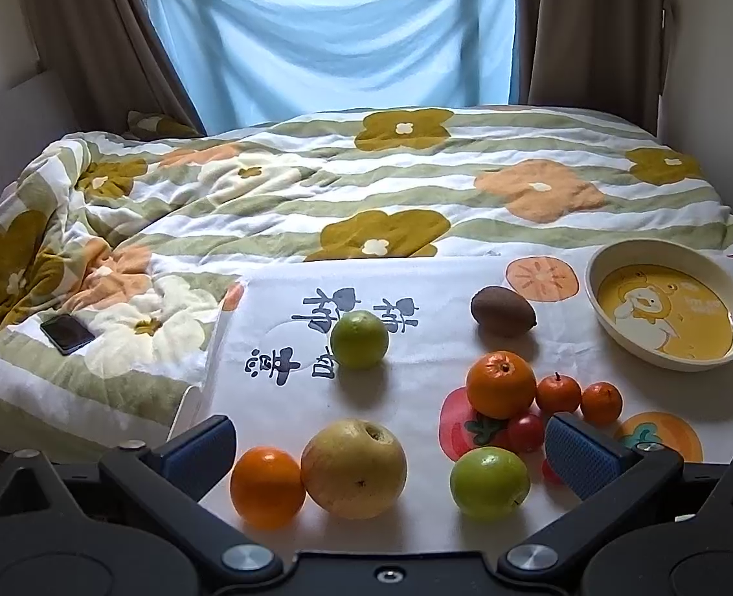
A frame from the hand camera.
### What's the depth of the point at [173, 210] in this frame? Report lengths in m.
I'd estimate 1.127 meters.

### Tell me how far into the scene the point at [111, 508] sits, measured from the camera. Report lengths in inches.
3.4 inches from the camera.

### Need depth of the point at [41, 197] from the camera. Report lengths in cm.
Around 88.8 centimeters.

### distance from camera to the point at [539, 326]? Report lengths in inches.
The depth is 18.0 inches.

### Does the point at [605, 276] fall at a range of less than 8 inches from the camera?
no

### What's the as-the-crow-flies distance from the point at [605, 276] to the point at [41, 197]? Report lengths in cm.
I get 109.1 centimeters.

